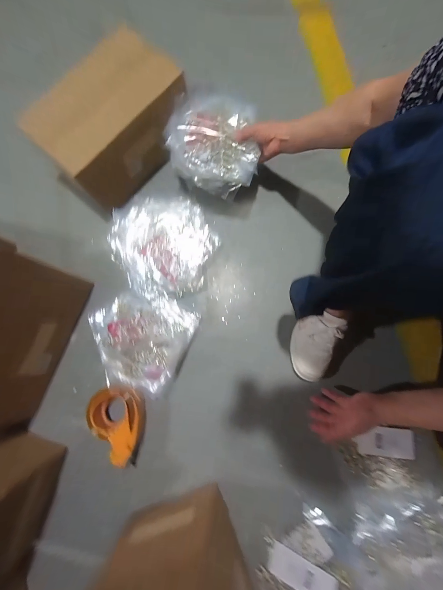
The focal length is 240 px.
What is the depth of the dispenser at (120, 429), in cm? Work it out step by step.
Opposite edges: (116, 384), (116, 467)
Physical size ≈ 18.1 cm
Size in pixels = 467 − 384 = 83 px
Depth = focal length × physical size / size in pixels = 240 × 18.1 / 83 = 52.3 cm
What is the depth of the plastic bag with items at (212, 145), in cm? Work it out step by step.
Opposite edges: (213, 92), (214, 195)
Physical size ≈ 24.7 cm
Size in pixels = √((214 − 213)² + (195 − 92)²) = 103 px
Depth = focal length × physical size / size in pixels = 240 × 24.7 / 103 = 57.6 cm
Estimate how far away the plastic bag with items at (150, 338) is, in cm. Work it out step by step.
Opposite edges: (88, 321), (199, 321)
Physical size ≈ 26.9 cm
Size in pixels = 199 − 88 = 111 px
Depth = focal length × physical size / size in pixels = 240 × 26.9 / 111 = 58.2 cm
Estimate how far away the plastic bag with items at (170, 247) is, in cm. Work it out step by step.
Opposite edges: (108, 242), (220, 242)
Physical size ≈ 29.3 cm
Size in pixels = 220 − 108 = 112 px
Depth = focal length × physical size / size in pixels = 240 × 29.3 / 112 = 62.8 cm
